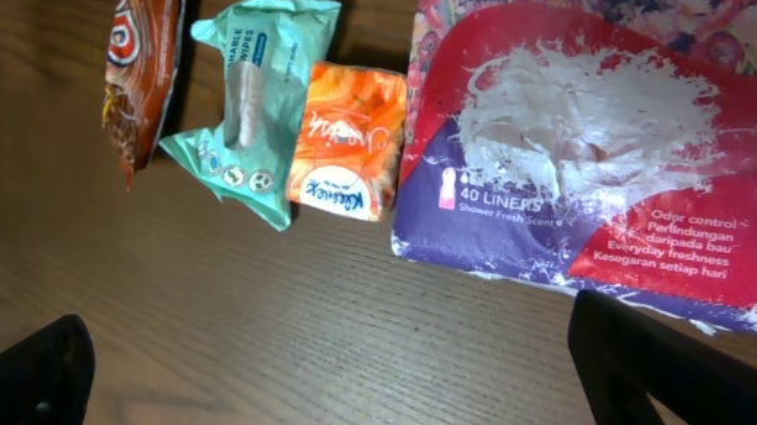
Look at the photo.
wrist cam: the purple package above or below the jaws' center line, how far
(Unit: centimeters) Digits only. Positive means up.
+0.9

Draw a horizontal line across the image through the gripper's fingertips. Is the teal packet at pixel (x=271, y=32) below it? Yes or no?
no

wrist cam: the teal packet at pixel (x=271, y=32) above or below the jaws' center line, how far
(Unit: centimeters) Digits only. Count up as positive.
+3.5

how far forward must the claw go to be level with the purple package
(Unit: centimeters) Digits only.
7.9

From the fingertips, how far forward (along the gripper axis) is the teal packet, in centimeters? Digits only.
17.9

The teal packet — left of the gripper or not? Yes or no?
yes

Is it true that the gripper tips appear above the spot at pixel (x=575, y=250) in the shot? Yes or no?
no

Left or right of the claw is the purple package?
right

